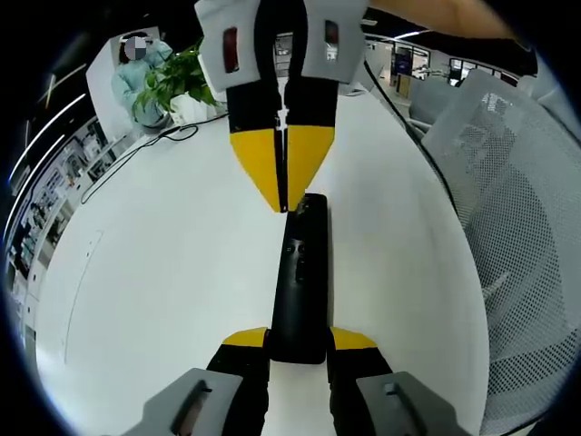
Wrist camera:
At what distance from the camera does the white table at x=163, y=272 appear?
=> Maybe 7 in.
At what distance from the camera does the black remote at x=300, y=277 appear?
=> Maybe 6 in.
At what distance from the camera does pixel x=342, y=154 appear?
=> Maybe 10 in.
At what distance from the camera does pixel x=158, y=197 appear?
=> Maybe 10 in.
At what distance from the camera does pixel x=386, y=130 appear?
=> Maybe 13 in.
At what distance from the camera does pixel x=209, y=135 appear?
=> Maybe 15 in.
